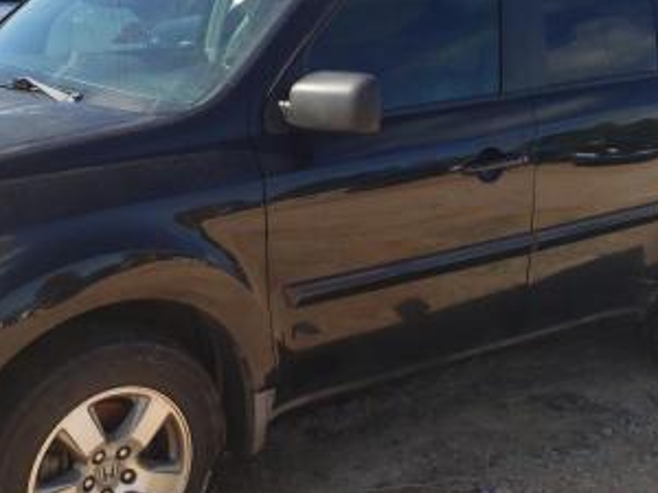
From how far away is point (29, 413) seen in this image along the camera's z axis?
2848 millimetres

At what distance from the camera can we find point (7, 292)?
273 centimetres

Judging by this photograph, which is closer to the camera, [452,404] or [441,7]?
[441,7]

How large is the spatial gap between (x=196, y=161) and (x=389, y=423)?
5.42 ft

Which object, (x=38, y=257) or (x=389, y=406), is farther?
(x=389, y=406)

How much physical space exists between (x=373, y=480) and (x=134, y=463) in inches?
41.8

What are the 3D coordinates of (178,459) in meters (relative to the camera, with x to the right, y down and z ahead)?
(-0.43, 0.61, 3.26)

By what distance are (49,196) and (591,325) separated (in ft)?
8.06

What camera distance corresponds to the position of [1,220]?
2.77 m

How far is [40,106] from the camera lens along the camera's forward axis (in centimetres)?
332

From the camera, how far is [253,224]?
3247 mm

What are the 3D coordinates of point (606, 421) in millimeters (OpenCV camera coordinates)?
(1070, 681, 4587)

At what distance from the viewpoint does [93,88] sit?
3.51 m

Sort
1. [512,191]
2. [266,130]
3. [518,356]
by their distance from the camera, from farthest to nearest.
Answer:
[518,356]
[512,191]
[266,130]

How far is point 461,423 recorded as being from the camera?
4457 mm

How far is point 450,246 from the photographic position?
3.81 meters

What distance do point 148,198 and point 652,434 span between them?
2.40 meters

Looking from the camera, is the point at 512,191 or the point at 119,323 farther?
the point at 512,191

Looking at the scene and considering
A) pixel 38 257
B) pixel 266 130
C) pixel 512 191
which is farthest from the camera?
pixel 512 191

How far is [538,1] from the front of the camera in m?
4.09

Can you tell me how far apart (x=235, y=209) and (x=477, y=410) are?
1.79 metres

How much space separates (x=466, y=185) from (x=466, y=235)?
6.7 inches

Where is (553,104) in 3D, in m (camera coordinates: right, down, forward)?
(0.77, -0.49, 4.08)
